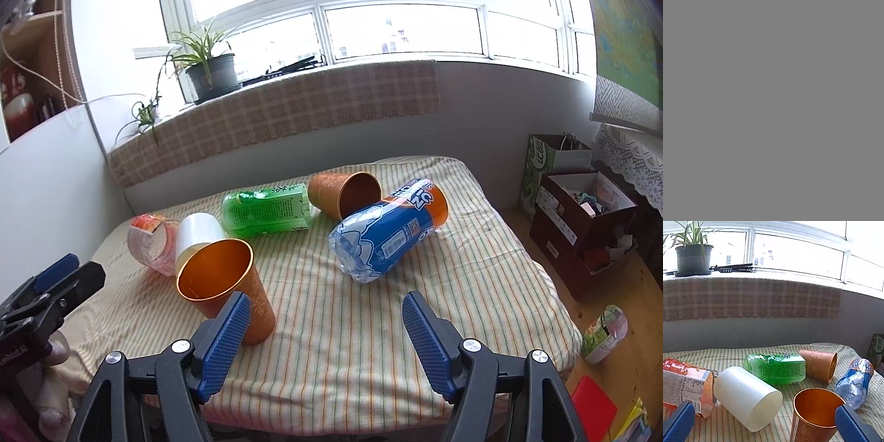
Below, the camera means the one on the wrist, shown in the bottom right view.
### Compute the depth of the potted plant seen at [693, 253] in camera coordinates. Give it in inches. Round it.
19 inches

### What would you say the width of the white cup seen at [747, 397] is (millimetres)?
68 millimetres

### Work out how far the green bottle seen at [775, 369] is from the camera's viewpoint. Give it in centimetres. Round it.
33 centimetres

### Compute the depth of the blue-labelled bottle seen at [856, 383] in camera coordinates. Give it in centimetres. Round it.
28 centimetres

